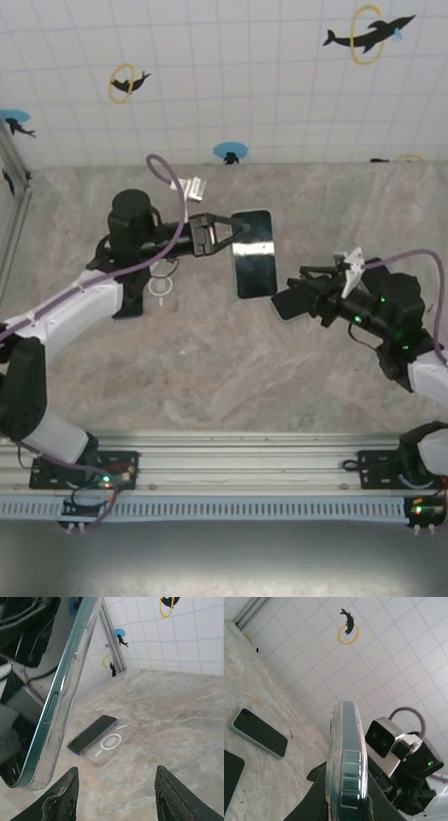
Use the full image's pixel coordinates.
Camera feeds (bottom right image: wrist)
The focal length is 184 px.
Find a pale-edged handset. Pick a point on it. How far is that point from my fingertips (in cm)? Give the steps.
Where the fingertips would meet: pixel (344, 772), depth ≈ 9.6 cm
Pale-edged handset: pixel (259, 732), depth ≈ 44.0 cm
Forward = object depth − fingertip depth = 44.0 − 9.6 = 34.4 cm
Right of the fingertips ≈ -20.0 cm
Down from the fingertips ≈ 2.3 cm
Distance = √(forward² + right² + down²) = √(34.4² + (-20.0)² + 2.3²) = 39.9 cm
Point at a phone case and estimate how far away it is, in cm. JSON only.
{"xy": [347, 755], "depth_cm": 6.9}
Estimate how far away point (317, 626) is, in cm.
65.8
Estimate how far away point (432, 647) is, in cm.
61.5
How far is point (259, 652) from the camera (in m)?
0.725
